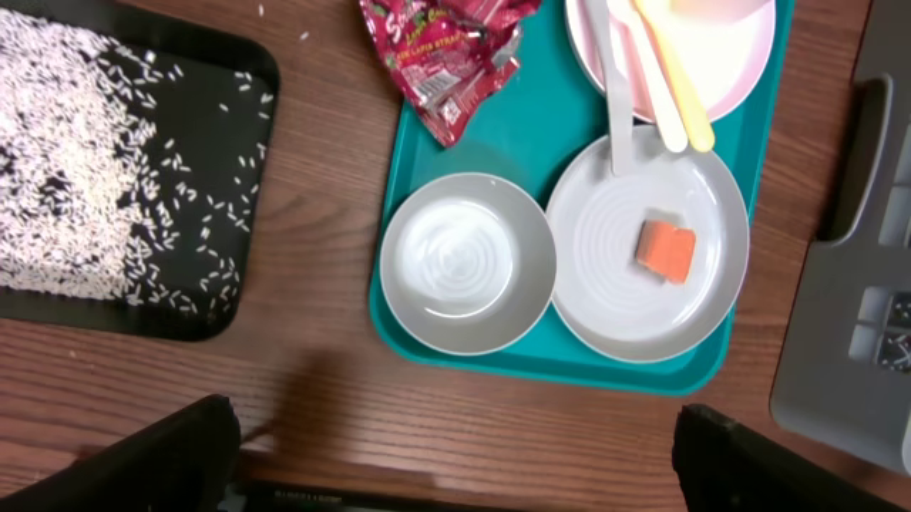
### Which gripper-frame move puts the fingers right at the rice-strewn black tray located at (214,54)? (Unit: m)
0.156 left, 0.059 up, 0.251 forward

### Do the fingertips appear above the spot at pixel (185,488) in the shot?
yes

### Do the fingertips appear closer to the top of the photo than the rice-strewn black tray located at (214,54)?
no

